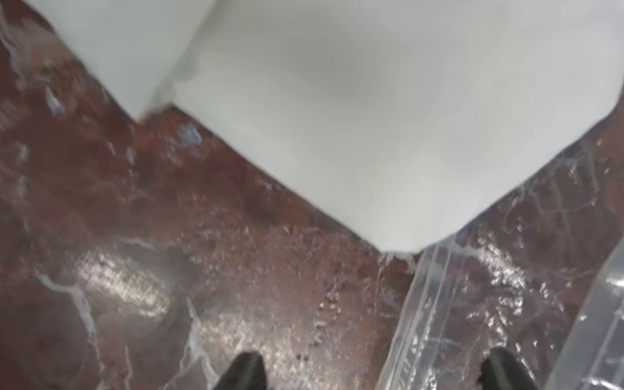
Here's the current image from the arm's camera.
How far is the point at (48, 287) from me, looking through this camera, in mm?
229
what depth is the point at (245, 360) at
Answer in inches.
3.9
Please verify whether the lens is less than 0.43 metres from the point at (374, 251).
Yes.
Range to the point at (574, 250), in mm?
247
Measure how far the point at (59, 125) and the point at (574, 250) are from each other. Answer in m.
0.258
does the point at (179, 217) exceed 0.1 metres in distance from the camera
Yes.
